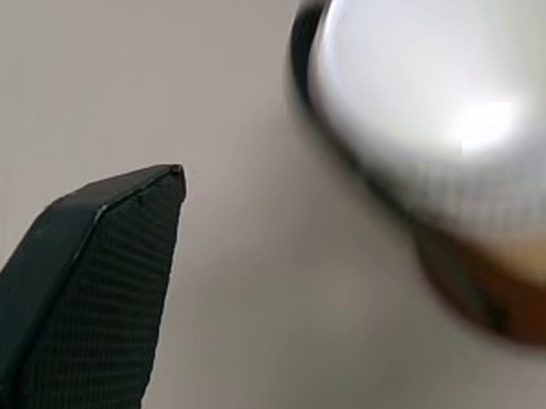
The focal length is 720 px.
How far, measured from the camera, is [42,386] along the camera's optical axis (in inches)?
2.57

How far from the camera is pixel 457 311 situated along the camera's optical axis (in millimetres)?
253

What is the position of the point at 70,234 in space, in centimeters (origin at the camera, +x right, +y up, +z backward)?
(-2.0, -0.3, -7.4)

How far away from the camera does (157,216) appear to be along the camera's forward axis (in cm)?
9.4

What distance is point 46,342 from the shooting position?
6.6cm

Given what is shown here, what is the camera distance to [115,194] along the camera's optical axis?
84 mm

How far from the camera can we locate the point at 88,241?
0.074 meters

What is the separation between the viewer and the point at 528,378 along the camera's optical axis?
0.229m

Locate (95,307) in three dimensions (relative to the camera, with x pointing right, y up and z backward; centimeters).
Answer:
(-1.7, -1.0, -7.5)

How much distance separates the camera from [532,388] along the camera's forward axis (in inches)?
8.95

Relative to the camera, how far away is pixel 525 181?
154 millimetres
